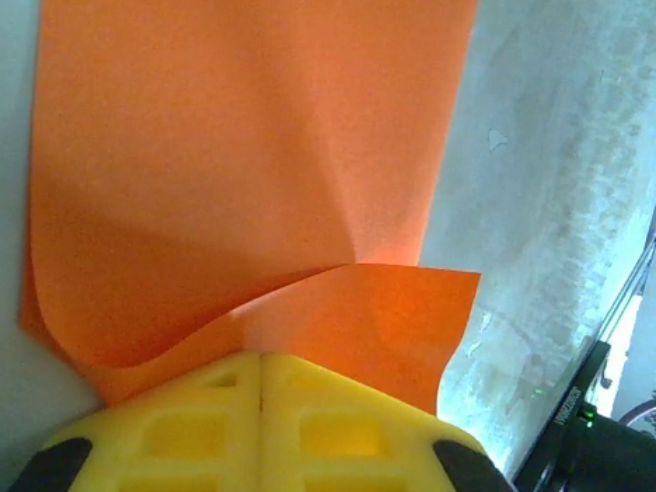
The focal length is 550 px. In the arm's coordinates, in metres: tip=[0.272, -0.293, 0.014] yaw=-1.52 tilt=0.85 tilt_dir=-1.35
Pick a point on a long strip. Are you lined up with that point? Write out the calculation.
Long strip: pixel (251, 91)
Going straight down, the gripper lands at: (249, 374)
Offset right in the picture ≈ -0.001 m
Offset up in the picture ≈ 0.049 m
Picture right, in the arm's axes = (cos(yaw), sin(yaw)) = (cos(-1.52), sin(-1.52)) = (0.051, -0.999)
Picture up, in the arm's axes = (-sin(yaw), cos(yaw)) = (0.999, 0.051)
Move = offset right × picture right + offset up × picture up = -0.001 × (0.051, -0.999) + 0.049 × (0.999, 0.051) = (0.049, 0.003) m
Goal = tip + move = (0.272, -0.293) + (0.049, 0.003) = (0.321, -0.290) m
Distance to move = √(0.049² + 0.003²) = 0.049 m
Lined up (within 0.02 m)? 0.049 ≥ 0.02, so no
